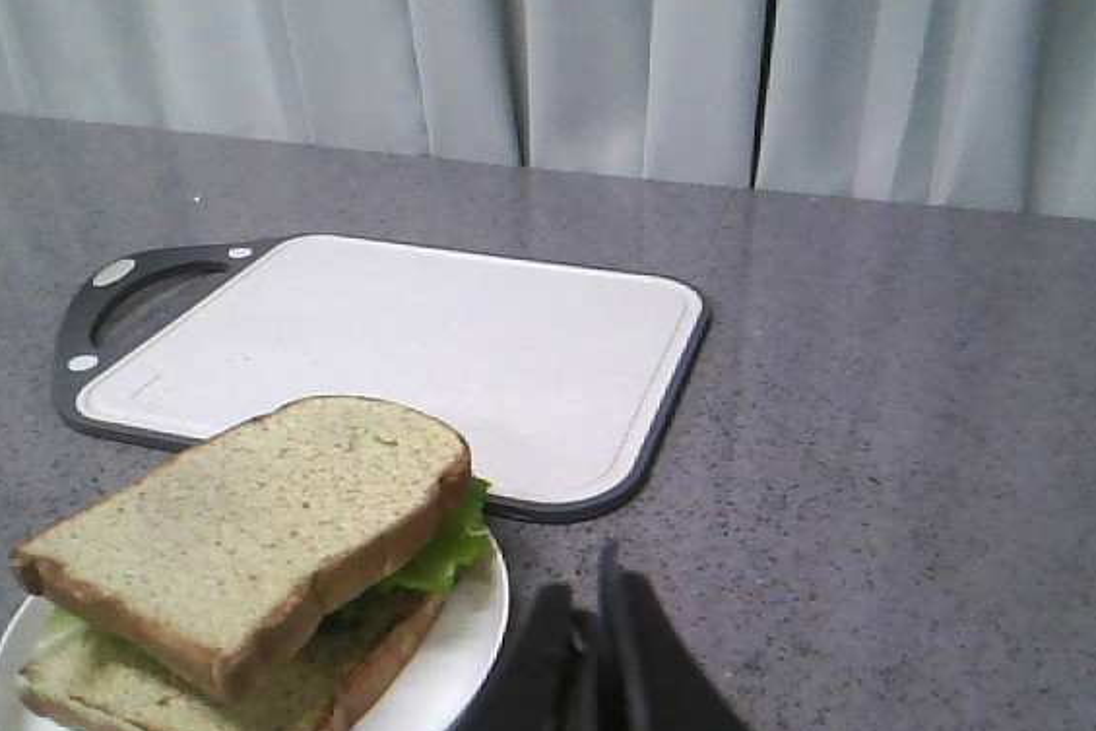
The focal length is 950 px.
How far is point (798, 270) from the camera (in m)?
0.647
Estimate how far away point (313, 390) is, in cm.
51.2
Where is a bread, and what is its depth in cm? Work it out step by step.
Position in the image: (218, 561)
Edge pixels: (112, 631), (457, 434)
Apparent size = √((457 − 112)² + (631 − 434)²) = 397 px
Real size ≈ 13.8 cm
Distance from the camera = focal length × real size ÷ apparent size = 950 × 13.8 ÷ 397 = 33.0 cm
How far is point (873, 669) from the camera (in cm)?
36.0
